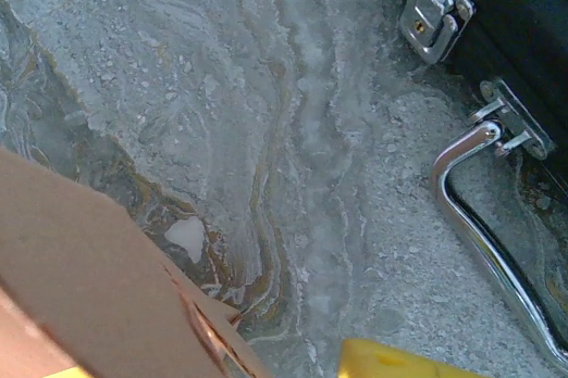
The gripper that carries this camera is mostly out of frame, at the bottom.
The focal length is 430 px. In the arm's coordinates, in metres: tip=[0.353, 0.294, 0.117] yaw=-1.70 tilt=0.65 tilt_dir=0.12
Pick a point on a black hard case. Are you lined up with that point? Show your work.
Black hard case: at (510, 5)
Going straight down, the gripper lands at: (296, 321)
Gap right in the image ≈ 0.077 m
Gap up in the image ≈ 0.101 m
Image right, in the arm's axes = (cos(yaw), sin(yaw)) = (cos(-1.70), sin(-1.70)) = (-0.129, -0.992)
Image up, in the arm's axes = (-sin(yaw), cos(yaw)) = (0.992, -0.129)
Move = gap right × image right + gap up × image up = 0.077 × (-0.129, -0.992) + 0.101 × (0.992, -0.129) = (0.090, -0.089) m
Target = tip + move = (0.353, 0.294) + (0.090, -0.089) = (0.443, 0.205) m
Length of the move = √(0.090² + (-0.089)²) = 0.127 m
Lined up (within 0.02 m)? 0.127 ≥ 0.02, so no
